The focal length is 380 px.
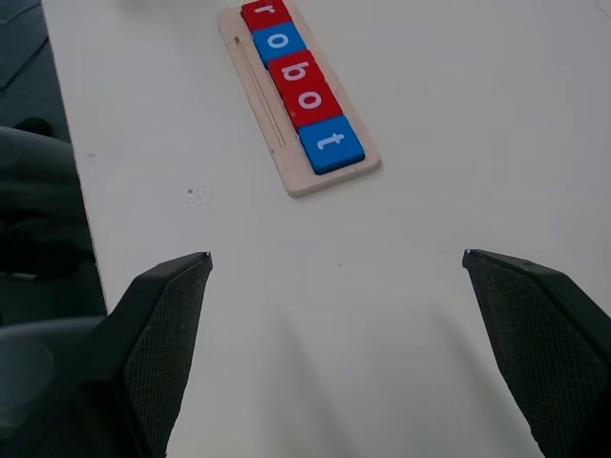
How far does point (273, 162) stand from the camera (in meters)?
0.217

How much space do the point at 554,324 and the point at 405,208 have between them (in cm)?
13.6

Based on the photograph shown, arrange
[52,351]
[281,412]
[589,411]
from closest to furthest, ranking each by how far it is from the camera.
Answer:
[589,411] → [281,412] → [52,351]

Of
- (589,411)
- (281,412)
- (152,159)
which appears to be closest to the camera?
(589,411)

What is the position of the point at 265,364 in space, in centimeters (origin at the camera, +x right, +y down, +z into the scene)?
(-1.6, 6.2, 17.0)

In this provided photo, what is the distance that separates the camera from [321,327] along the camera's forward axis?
176mm

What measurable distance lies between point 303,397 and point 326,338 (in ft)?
0.090

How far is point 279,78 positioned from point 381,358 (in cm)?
17.2

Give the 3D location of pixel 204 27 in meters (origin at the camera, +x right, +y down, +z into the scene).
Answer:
(-0.069, -0.144, 0.268)

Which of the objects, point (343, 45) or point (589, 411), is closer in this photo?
point (589, 411)

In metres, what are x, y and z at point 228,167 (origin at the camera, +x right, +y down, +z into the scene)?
(-0.042, -0.035, 0.218)

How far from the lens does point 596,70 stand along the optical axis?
0.237 m

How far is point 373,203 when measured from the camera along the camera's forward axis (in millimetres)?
203

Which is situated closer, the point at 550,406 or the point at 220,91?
the point at 550,406

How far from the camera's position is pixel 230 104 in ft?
0.779

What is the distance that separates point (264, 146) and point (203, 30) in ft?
0.374

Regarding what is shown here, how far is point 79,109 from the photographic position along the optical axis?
24.6 centimetres

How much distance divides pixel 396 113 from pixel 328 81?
0.046m

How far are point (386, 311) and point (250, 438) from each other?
0.081m

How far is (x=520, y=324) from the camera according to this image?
3.08 inches

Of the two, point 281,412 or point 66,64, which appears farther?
point 66,64

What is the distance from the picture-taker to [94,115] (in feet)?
0.795

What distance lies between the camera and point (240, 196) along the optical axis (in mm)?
210
